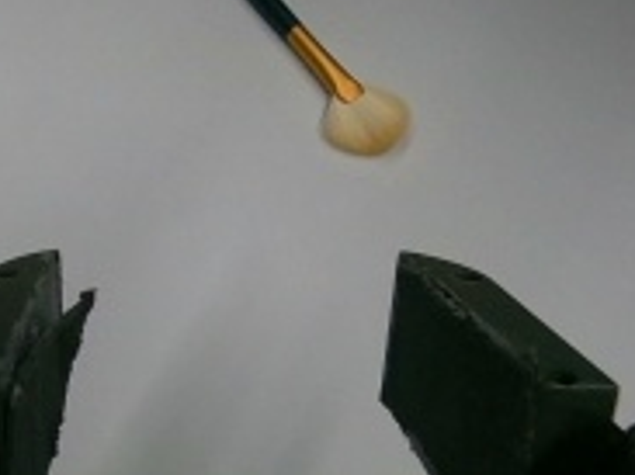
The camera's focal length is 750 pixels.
proximity winner the surface at (x=525, y=22) vs the surface at (x=182, y=417):
surface at (x=182, y=417)
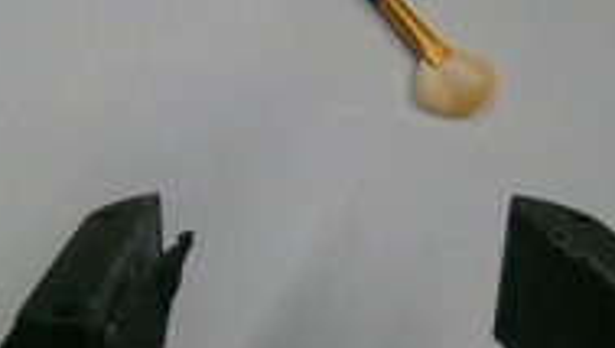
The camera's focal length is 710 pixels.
proximity winner the surface at (x=375, y=326) vs the surface at (x=421, y=69):
surface at (x=375, y=326)
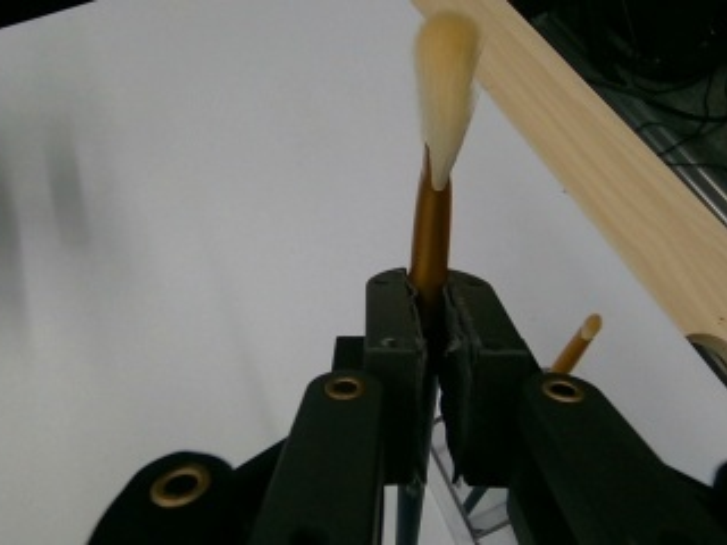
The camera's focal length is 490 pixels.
proximity winner the surface at (x=498, y=471) vs the surface at (x=487, y=42):
surface at (x=498, y=471)
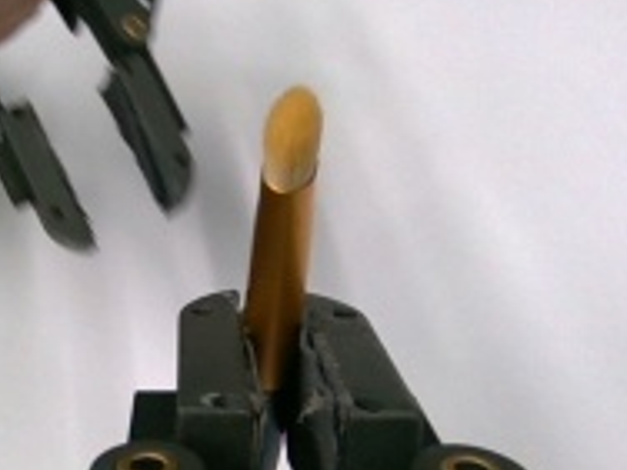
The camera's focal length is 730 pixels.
proximity winner the surface at (x=445, y=95) vs the surface at (x=275, y=191):
surface at (x=275, y=191)
